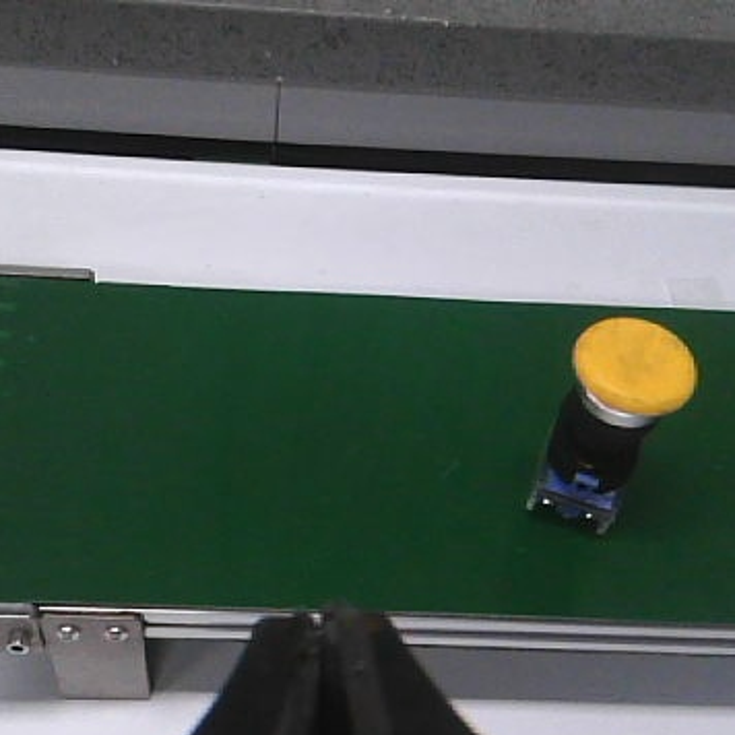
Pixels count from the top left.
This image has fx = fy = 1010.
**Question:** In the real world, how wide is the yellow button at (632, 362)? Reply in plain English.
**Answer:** It measures about 3.7 cm.

